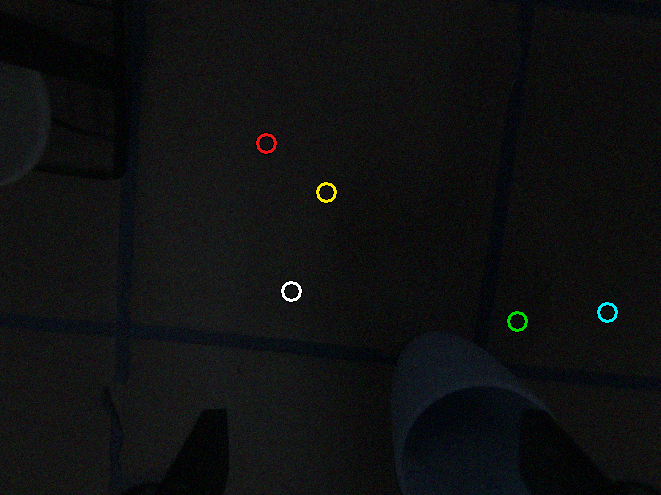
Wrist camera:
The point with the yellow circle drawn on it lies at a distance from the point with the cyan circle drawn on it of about 8.0 in.
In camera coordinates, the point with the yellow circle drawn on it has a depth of 12.2 in.
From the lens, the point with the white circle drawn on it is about 12.6 in away.
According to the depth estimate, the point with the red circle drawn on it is 12.0 in from the camera.
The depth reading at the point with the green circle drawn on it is 12.6 in.
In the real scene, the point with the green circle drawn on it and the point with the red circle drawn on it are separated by 8.0 in, point to point.
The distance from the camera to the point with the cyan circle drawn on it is 12.6 in.
